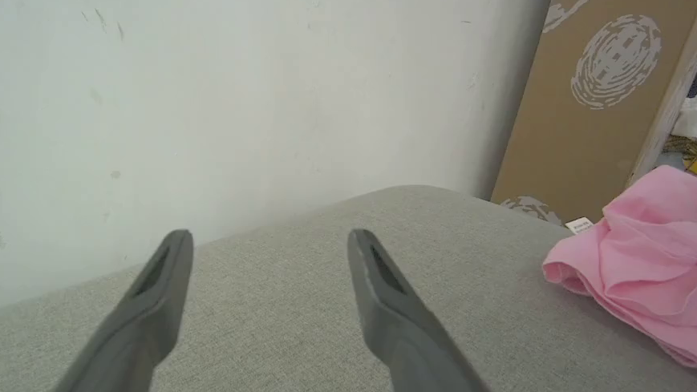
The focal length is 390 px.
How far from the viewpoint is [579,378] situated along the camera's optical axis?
0.262 meters

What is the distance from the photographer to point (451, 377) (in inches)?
2.60

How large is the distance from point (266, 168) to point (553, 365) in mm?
425

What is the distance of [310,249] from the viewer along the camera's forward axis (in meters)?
0.370

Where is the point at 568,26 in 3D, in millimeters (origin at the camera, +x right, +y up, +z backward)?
(415, 325, -819)

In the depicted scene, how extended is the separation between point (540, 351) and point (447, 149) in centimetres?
67.8

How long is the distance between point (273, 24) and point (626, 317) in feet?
1.539

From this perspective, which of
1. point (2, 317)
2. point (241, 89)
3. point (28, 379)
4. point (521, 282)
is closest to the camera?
point (28, 379)

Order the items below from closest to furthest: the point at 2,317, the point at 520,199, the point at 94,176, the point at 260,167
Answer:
the point at 2,317
the point at 94,176
the point at 260,167
the point at 520,199

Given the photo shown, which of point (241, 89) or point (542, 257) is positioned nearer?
point (542, 257)

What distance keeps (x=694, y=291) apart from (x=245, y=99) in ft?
1.534

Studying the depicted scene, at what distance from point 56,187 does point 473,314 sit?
423 mm

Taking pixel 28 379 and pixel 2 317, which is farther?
pixel 2 317

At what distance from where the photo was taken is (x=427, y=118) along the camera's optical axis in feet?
2.691

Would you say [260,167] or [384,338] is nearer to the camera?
[384,338]

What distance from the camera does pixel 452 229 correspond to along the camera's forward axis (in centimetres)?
45.0

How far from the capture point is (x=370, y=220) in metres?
0.450

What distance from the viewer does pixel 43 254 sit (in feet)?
1.276

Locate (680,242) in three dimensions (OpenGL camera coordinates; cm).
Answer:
(23.2, -3.3, -30.4)

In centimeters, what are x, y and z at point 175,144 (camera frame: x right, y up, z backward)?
(-21.3, 6.4, -46.0)

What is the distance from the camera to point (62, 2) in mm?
331

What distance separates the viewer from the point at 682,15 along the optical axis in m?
0.691

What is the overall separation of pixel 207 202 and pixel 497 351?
395mm
